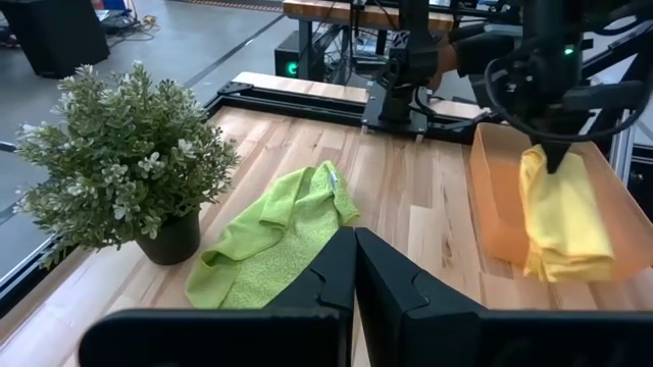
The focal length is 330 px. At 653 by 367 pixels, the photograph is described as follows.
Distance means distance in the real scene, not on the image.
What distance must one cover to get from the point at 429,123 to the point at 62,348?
63.0 cm

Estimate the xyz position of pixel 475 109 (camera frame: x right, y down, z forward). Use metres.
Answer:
(0.320, -0.167, 0.715)

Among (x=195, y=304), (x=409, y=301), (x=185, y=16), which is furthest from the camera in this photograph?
(x=185, y=16)

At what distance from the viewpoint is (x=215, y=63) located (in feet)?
9.854

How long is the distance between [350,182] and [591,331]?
1.631ft

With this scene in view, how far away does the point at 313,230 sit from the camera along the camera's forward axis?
432 millimetres

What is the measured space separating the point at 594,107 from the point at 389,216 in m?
0.264

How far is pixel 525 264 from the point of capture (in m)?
0.405

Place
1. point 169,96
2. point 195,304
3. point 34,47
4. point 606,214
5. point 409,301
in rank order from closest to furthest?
point 409,301 < point 169,96 < point 195,304 < point 606,214 < point 34,47

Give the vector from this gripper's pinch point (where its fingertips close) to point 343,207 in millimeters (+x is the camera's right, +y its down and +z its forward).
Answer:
(10, 10, 343)

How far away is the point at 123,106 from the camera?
11.14 inches

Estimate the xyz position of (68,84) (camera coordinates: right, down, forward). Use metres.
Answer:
(-0.221, -0.087, 0.279)

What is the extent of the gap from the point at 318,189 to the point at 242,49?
10.691ft

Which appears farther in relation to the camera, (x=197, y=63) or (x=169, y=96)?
(x=197, y=63)

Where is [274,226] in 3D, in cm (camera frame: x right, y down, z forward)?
(-7.0, 5.3, 43.1)

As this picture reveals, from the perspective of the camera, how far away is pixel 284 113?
691 millimetres

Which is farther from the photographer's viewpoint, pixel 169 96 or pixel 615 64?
pixel 615 64

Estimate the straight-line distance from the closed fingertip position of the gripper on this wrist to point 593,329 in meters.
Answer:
0.077

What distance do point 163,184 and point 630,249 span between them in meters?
0.509

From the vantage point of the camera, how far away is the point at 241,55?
316.2cm

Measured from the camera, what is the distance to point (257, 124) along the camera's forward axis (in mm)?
656

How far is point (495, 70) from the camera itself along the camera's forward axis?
0.396 m

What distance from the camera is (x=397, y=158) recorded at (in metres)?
0.591

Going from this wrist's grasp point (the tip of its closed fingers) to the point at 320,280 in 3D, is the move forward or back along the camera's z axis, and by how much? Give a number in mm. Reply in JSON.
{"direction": "back", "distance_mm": 42}

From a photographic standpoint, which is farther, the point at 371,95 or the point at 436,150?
the point at 371,95

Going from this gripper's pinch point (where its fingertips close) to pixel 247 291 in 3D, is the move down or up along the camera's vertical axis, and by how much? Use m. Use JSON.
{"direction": "down", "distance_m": 0.099}

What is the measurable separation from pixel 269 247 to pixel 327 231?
0.075m
